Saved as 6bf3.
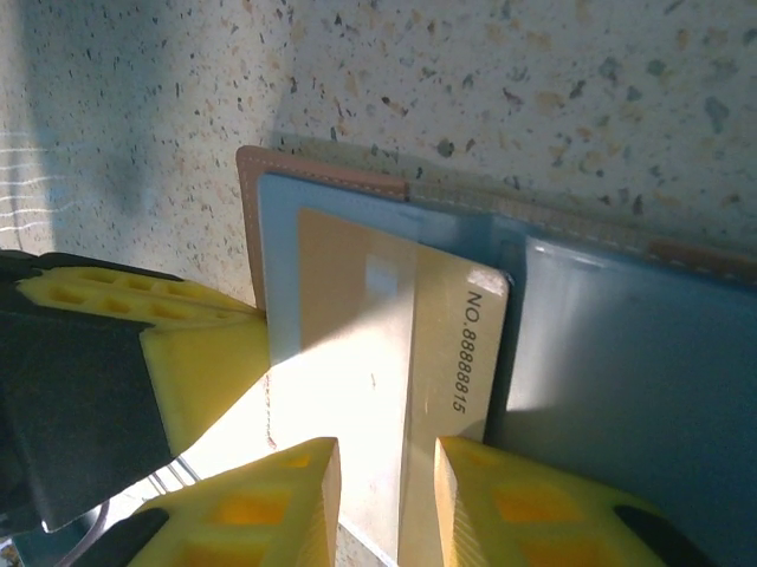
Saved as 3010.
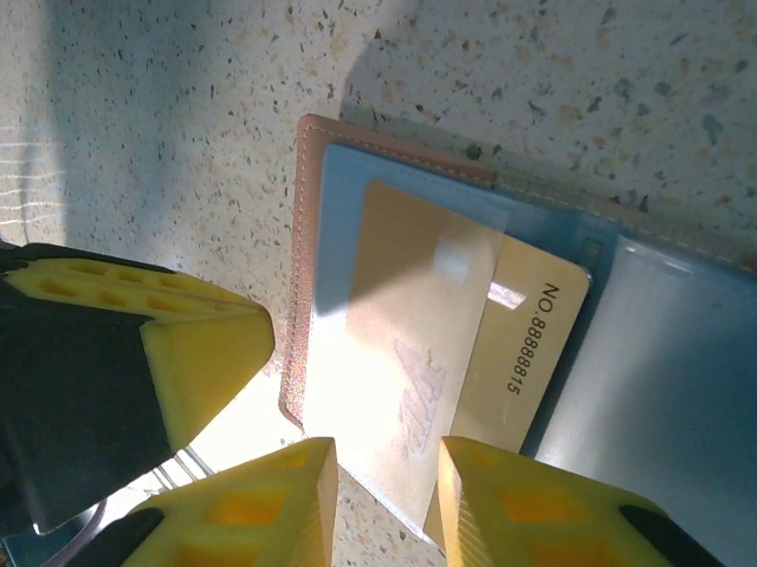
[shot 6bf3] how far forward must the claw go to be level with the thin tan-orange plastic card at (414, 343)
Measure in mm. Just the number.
11
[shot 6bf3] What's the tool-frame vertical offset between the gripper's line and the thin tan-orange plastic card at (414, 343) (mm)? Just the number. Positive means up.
21
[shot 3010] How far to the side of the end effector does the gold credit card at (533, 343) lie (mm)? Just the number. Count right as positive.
28
